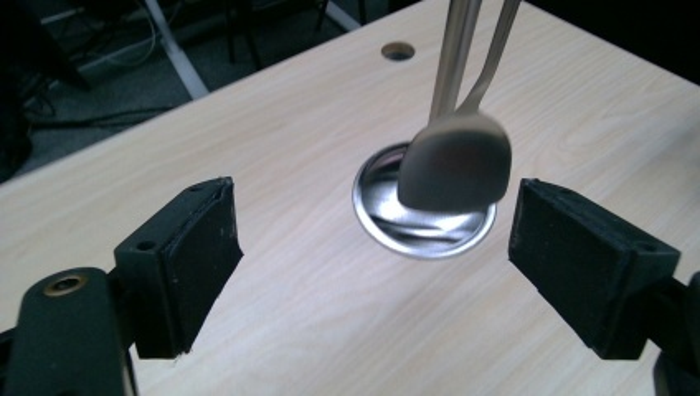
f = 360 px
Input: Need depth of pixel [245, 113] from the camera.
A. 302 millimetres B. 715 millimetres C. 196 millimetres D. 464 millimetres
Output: D.
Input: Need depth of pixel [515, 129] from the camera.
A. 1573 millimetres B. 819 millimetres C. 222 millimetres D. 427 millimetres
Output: D.
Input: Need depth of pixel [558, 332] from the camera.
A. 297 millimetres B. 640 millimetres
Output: A.
